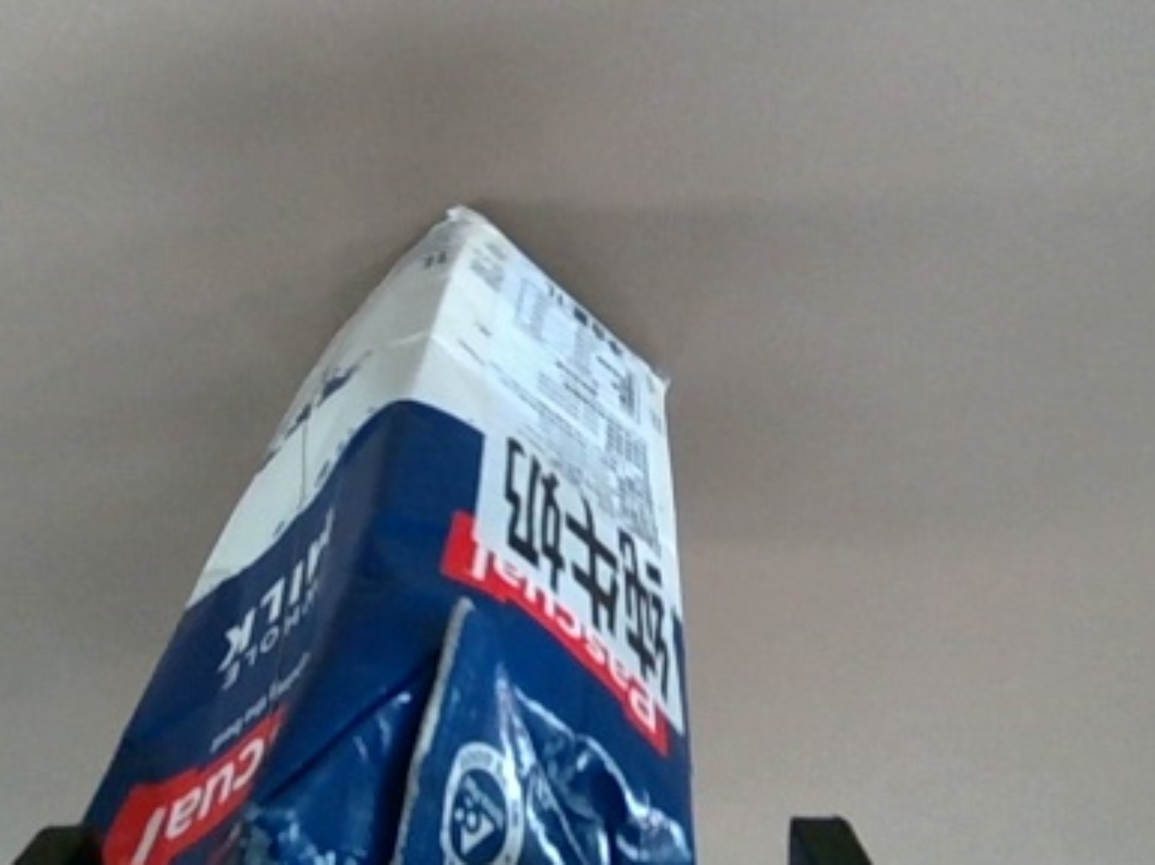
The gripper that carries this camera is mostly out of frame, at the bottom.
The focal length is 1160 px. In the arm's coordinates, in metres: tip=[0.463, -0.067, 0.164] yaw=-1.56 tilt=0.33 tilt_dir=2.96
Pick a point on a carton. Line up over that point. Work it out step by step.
Carton: pixel (456, 656)
Where the gripper would land: (448, 839)
Offset right in the picture ≈ 0.002 m
Offset up in the picture ≈ 0.034 m
Picture right, in the arm's axes = (cos(yaw), sin(yaw)) = (cos(-1.56), sin(-1.56)) = (0.011, -1.000)
Picture up, in the arm's axes = (-sin(yaw), cos(yaw)) = (1.000, 0.011)
Move = offset right × picture right + offset up × picture up = 0.002 × (0.011, -1.000) + 0.034 × (1.000, 0.011) = (0.034, -0.002) m
Goal = tip + move = (0.463, -0.067) + (0.034, -0.002) = (0.497, -0.069) m
Distance to move = √(0.034² + (-0.002)²) = 0.034 m
Lined up before the move (within 0.02 m)? 0.034 ≥ 0.02, so no
